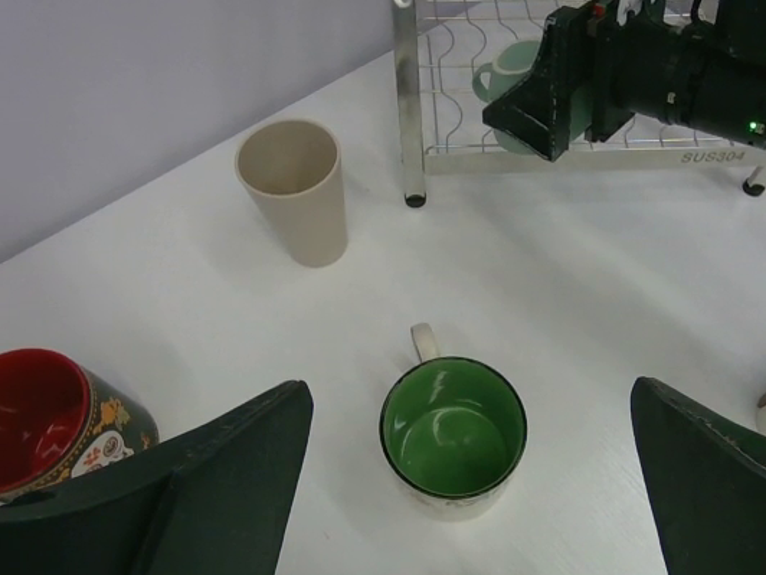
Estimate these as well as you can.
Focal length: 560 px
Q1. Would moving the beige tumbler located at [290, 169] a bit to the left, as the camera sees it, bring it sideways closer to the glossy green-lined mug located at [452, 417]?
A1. no

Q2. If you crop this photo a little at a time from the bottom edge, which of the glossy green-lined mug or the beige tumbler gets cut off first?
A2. the glossy green-lined mug

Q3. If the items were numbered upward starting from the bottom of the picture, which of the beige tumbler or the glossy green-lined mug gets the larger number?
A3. the beige tumbler

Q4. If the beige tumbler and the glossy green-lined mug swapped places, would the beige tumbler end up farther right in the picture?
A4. yes

